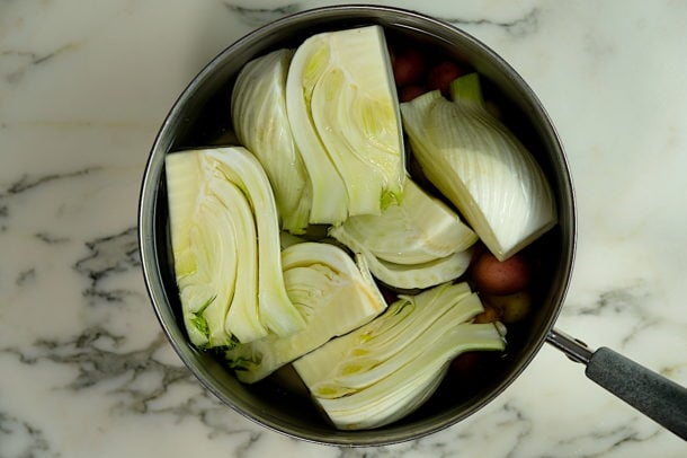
Question: Please report the distance between the lens and the red potato seen at (x=501, y=274). Measure in inches.
Answer: 26.0 inches

Question: Planning a pinch grasp on the saucepan seen at (x=458, y=394): how wide is it, in inches?
Answer: 8.1 inches

Question: what's the real distance the fennel bulb half seen at (x=396, y=358) to the saucepan seen at (x=458, y=394)
Measure in inches.
Answer: 1.6 inches

Question: How long is the fennel bulb half seen at (x=396, y=358), in inches?
Answer: 3.6 inches

